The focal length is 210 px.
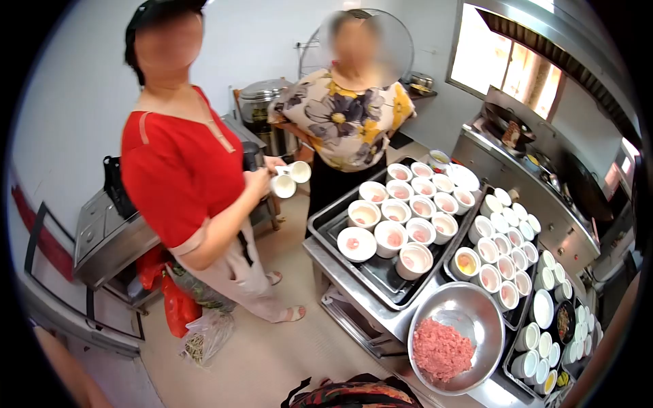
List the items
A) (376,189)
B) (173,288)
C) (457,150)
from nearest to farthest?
(376,189) < (173,288) < (457,150)

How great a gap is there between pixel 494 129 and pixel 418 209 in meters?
1.399

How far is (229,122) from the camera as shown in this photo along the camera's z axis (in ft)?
4.361

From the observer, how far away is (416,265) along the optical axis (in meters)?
0.512

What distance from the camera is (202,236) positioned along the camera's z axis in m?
0.347

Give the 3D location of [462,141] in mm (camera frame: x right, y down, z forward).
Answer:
(1073, -495, 1388)

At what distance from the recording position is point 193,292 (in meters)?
0.952

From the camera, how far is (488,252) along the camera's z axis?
53.8 cm

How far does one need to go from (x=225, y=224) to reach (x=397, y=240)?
47.4 cm

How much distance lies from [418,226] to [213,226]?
578mm

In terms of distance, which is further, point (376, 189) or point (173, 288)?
point (173, 288)

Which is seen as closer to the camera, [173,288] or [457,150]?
[173,288]

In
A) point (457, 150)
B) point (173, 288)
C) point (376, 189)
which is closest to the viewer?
point (376, 189)

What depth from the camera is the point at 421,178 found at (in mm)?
752

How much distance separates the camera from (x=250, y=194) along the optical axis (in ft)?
1.618

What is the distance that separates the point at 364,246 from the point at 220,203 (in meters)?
0.405

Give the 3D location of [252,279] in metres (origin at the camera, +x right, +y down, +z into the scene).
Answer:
(-0.259, 0.262, 0.648)

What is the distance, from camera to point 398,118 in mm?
798

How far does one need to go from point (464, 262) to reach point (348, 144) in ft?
1.916

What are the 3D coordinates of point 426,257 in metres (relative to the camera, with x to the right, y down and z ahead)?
(0.272, 0.152, 0.523)

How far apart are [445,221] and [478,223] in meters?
0.139

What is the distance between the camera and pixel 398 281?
558 millimetres
